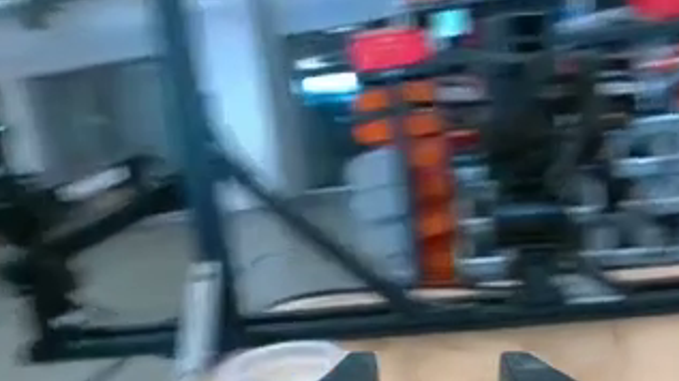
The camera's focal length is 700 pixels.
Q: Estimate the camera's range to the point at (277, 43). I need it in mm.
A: Its depth is about 4601 mm.
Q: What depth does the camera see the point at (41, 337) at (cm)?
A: Its depth is about 86.0 cm.
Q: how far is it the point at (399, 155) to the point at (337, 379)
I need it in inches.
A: 99.1 in or so.
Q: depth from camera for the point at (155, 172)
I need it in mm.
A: The camera is 883 mm from the point at (155, 172).
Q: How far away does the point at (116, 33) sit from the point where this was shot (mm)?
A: Depth: 4801 mm.
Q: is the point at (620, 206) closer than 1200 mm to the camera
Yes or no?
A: No.
